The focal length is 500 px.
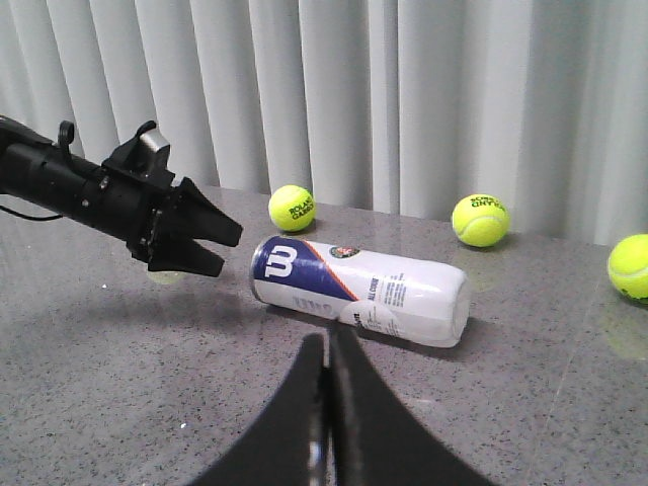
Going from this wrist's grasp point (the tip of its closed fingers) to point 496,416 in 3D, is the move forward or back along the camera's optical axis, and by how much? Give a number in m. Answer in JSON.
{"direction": "forward", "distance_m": 0.251}

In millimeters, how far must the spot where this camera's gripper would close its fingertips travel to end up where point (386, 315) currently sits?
325

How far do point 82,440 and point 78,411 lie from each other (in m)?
0.04

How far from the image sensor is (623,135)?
0.57 meters

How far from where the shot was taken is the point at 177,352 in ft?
1.54

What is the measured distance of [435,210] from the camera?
28.74 inches

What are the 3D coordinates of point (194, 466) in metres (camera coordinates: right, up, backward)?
(-0.086, -0.161, -0.346)

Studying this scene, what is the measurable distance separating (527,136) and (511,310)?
237mm

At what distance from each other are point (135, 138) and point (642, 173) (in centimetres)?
54.6

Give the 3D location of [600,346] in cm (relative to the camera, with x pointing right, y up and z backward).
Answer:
(24.1, -9.9, -43.3)

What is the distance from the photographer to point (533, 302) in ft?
1.66

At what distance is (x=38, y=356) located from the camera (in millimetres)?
482

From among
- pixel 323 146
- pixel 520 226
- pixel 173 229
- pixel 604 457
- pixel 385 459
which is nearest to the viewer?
pixel 385 459

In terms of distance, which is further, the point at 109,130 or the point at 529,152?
the point at 109,130

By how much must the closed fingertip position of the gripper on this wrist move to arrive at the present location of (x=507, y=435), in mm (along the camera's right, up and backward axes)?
(127, -110, -233)

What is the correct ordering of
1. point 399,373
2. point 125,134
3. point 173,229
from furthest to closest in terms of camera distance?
point 125,134
point 173,229
point 399,373

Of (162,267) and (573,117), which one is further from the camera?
(573,117)

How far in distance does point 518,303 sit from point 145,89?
804 mm

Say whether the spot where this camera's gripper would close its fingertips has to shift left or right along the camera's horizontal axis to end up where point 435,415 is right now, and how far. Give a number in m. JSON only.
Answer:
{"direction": "right", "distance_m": 0.082}

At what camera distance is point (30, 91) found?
1150 mm

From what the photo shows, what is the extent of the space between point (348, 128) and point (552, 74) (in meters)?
0.28

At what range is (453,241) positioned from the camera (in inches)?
25.92

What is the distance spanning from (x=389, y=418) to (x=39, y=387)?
17.94 inches

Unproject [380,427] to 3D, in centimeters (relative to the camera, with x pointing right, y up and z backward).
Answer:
(0.9, -2.9, -7.4)

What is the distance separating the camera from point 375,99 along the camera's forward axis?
70.8 centimetres

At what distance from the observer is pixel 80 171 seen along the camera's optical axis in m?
0.43

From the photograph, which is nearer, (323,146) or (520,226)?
(520,226)
